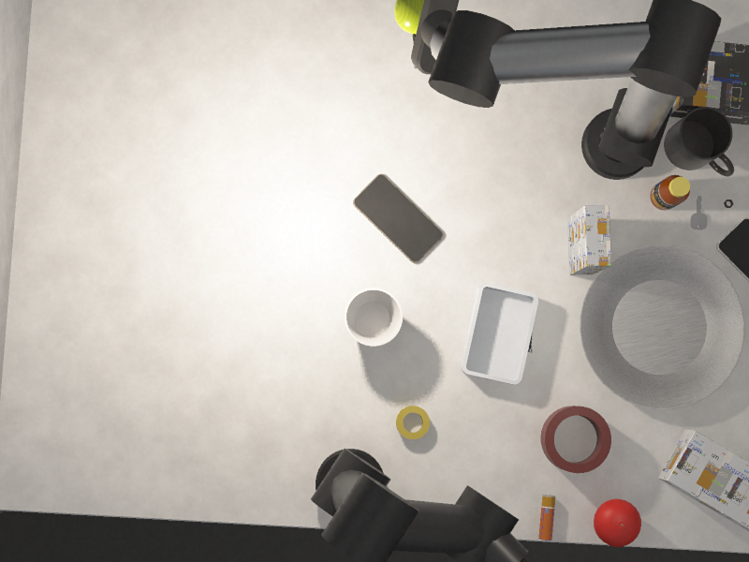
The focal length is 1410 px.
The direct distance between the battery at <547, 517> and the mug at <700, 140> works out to 0.7 m.
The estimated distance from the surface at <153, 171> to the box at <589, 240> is 0.7 m.
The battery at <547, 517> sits 2.2 m from the camera.
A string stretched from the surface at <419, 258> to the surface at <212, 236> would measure 0.3 m.
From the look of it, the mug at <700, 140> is 2.3 m from the camera.
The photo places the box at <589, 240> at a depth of 2.1 m.
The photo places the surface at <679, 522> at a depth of 2.2 m.
